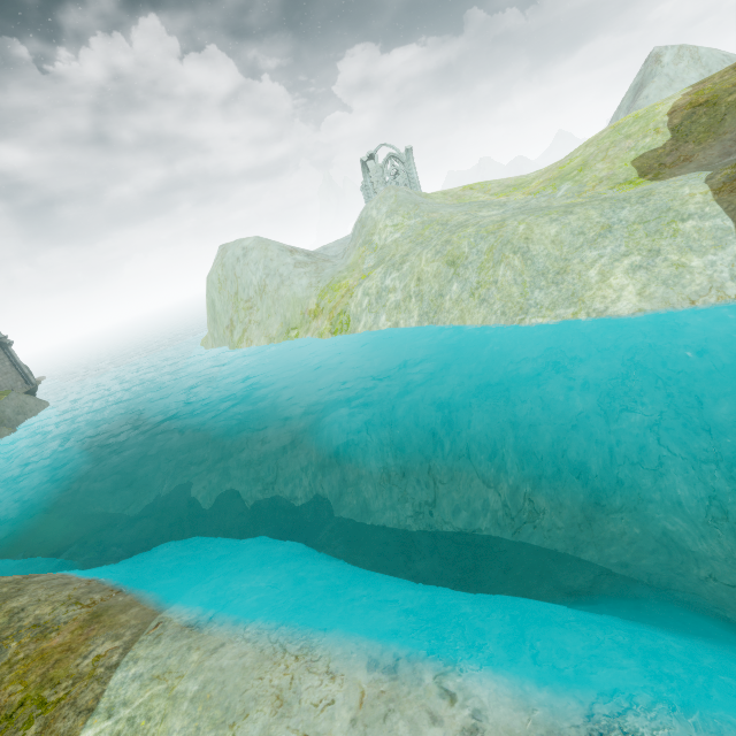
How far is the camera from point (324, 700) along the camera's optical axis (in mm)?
4879

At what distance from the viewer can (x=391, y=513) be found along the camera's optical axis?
51.7ft

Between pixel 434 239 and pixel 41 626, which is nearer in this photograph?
pixel 41 626

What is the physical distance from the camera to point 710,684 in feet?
14.2

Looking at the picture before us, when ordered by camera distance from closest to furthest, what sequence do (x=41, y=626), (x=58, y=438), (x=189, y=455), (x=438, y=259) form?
(x=41, y=626) < (x=438, y=259) < (x=189, y=455) < (x=58, y=438)

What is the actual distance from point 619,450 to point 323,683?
10497mm

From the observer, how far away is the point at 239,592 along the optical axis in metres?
7.76

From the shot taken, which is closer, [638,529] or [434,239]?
[638,529]

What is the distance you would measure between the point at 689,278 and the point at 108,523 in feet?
116

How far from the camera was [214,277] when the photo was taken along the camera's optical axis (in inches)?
1361

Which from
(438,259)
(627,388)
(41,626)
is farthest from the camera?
(438,259)

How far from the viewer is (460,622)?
591cm

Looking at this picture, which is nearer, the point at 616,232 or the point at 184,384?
the point at 616,232

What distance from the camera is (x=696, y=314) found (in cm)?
1182

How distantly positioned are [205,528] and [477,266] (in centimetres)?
2194

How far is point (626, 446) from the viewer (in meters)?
11.2

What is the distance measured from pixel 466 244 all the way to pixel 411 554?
15.1m

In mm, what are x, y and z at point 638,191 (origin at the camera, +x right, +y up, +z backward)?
(11689, 7619, -15883)

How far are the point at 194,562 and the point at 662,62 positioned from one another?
240 ft

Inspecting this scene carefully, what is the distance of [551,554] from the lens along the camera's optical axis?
37.7 ft

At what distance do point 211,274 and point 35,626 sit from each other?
107ft

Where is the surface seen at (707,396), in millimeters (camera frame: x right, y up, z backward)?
(9927, -823, -10750)

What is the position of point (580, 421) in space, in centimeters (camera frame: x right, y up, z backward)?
(700, -176, -1214)
